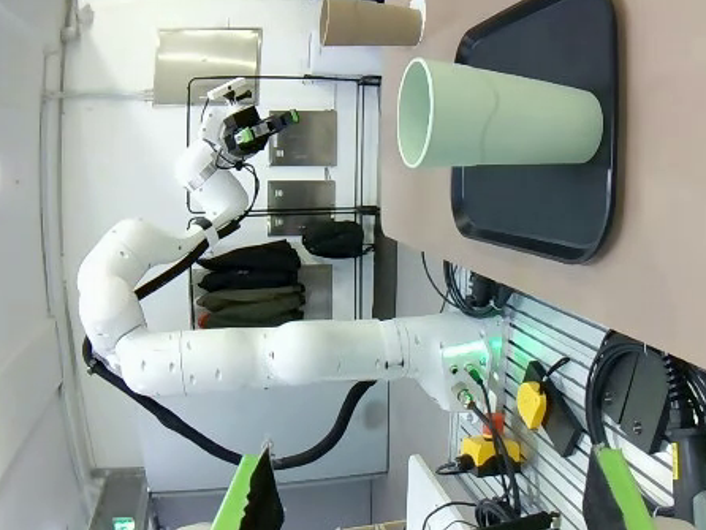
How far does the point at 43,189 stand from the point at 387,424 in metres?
3.243

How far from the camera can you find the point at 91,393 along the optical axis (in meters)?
4.303

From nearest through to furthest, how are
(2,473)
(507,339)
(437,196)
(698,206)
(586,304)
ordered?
(698,206), (586,304), (437,196), (507,339), (2,473)

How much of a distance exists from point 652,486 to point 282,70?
418.3 cm

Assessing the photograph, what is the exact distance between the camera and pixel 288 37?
423.7 cm

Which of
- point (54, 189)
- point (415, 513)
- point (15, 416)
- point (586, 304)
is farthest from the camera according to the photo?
point (54, 189)

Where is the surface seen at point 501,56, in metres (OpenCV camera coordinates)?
(0.166, -0.245, 0.622)

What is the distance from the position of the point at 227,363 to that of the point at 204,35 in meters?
3.846

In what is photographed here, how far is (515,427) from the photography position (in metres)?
0.893

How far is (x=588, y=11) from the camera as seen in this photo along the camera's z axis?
448 millimetres

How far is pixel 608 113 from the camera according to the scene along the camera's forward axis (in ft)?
1.421

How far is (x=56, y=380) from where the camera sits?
12.508 ft

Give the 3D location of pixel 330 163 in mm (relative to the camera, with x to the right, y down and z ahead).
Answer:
(-185, -784, 4415)

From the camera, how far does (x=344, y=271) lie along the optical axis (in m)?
4.511

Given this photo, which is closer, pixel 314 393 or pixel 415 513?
pixel 415 513

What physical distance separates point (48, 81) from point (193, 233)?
3.490 m

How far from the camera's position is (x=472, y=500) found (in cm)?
103.1

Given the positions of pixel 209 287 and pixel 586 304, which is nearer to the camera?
pixel 586 304

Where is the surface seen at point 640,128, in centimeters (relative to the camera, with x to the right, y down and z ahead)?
(22.0, -10.9, 39.9)

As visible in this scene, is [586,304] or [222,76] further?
[222,76]

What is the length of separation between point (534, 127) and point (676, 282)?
0.533 ft

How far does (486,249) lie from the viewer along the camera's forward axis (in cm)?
68.2

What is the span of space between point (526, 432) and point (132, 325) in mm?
672
